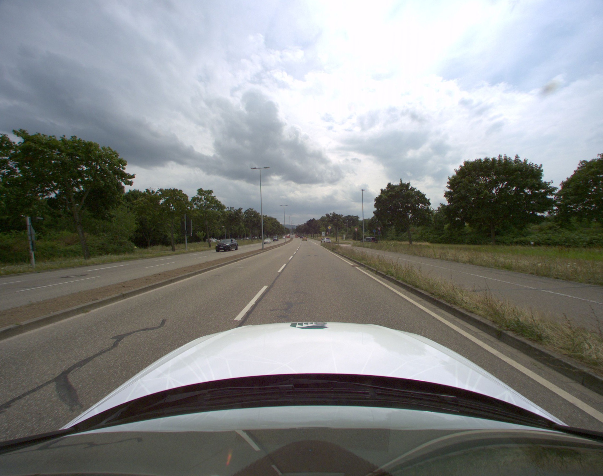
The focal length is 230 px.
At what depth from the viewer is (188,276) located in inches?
348

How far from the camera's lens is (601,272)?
576 centimetres

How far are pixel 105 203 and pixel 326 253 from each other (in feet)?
71.9

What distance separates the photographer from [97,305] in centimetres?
504

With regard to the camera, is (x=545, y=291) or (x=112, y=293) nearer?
(x=545, y=291)

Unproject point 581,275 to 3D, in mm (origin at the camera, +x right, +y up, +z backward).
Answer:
(7393, -1036, -6053)

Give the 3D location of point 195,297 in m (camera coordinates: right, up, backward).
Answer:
(-2.87, -1.56, -5.86)

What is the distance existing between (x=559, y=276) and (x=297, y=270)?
8.60 m

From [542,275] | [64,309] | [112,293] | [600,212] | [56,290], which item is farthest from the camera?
[600,212]

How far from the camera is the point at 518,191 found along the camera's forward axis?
26.8 metres

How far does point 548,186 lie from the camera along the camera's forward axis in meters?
26.6

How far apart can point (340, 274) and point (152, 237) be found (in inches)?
2342

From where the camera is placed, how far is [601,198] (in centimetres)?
2247

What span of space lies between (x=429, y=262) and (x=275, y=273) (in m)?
7.33

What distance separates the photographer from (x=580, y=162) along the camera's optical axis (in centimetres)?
2619

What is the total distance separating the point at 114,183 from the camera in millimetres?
18965

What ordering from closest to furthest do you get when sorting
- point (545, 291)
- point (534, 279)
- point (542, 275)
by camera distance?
point (545, 291)
point (534, 279)
point (542, 275)

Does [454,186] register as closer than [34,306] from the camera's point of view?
No

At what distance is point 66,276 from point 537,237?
73858mm

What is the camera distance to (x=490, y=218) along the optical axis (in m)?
30.5

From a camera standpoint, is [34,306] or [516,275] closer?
[34,306]

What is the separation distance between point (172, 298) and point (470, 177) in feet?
114

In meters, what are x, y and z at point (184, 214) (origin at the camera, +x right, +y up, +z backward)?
(-17.14, 3.03, -31.92)
